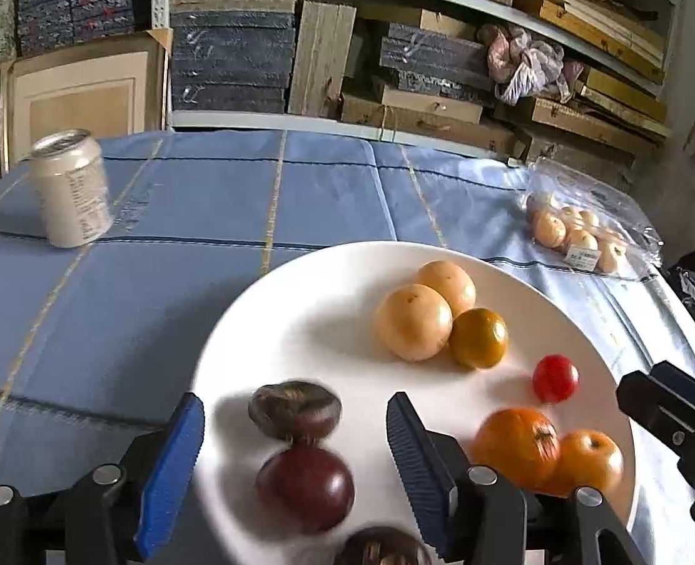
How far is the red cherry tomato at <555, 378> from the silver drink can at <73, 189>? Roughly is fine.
approximately 36 cm
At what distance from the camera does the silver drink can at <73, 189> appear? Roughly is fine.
approximately 23 cm
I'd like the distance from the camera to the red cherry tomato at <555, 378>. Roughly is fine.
approximately 21 cm
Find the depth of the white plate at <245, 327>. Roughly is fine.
approximately 20 cm
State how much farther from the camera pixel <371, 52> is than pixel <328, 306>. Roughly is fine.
approximately 89 cm
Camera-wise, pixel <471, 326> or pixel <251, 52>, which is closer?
pixel <471, 326>
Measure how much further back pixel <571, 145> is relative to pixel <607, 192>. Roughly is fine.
approximately 78 cm
